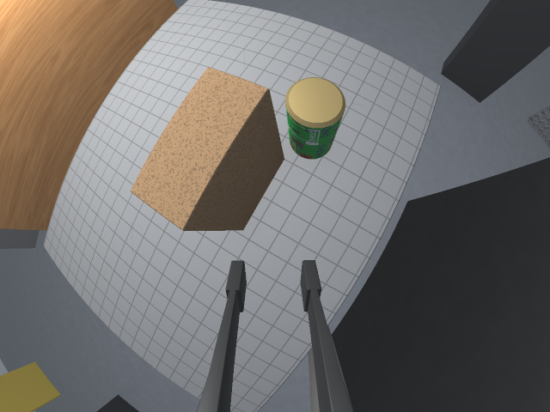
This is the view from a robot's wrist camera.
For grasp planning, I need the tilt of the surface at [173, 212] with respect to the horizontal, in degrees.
0
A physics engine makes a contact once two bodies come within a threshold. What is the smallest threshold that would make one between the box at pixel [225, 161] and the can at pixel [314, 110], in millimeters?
18
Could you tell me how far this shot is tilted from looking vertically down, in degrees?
8
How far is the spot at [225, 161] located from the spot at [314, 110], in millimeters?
120
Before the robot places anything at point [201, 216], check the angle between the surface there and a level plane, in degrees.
90
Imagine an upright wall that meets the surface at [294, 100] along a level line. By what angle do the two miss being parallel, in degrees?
90
